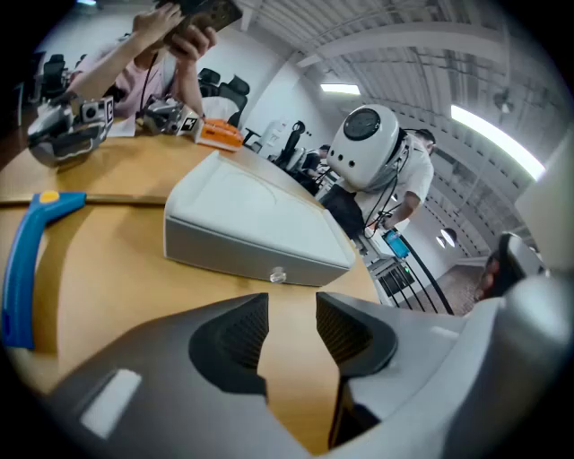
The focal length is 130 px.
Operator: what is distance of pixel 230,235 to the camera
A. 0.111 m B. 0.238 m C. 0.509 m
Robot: A
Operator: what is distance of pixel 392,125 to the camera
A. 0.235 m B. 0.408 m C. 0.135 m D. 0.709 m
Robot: B
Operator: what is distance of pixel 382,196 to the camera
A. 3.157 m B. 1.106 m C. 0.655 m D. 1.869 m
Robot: C
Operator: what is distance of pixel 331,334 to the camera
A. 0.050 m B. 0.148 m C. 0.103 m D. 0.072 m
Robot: D
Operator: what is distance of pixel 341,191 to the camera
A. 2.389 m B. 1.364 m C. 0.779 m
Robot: C
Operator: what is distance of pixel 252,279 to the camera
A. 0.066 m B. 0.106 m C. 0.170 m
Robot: C
